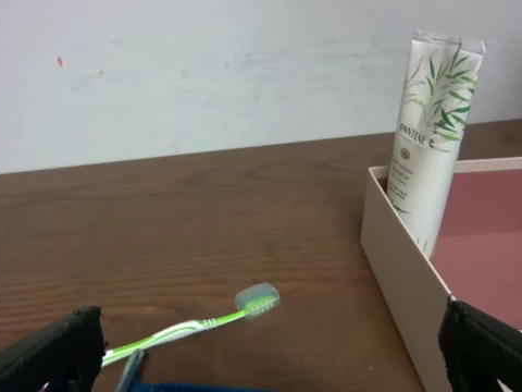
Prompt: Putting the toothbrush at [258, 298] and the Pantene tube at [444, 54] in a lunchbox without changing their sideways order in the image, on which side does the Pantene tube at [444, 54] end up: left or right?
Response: right

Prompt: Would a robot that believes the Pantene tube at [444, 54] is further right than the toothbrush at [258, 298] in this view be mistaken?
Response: no

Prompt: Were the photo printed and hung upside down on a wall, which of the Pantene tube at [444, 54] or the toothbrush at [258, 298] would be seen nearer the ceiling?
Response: the toothbrush

